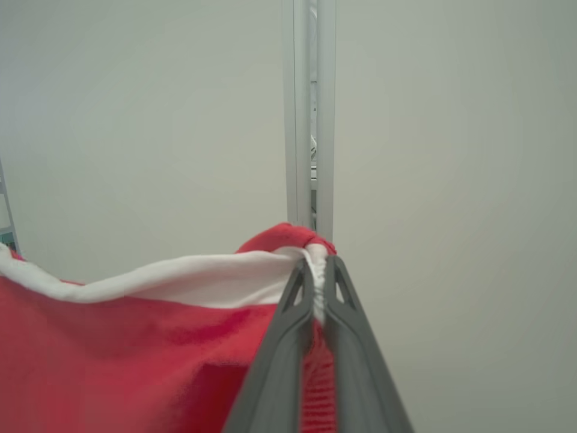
- Find the distance between pixel 202,31 and pixel 362,15. Report lengths in mm. Leave out the unit.
= 233
- Pixel 571,335 closer than pixel 454,350?
= yes
- How far away from the viewer does pixel 362,15 sit? Report lengths in mm. Leave out the unit.
= 397
- What's the depth of pixel 391,158 in this frame? Report lengths in mm. Leave out the unit.
= 418
- is pixel 202,31 closer than 700 mm to the camera
= yes
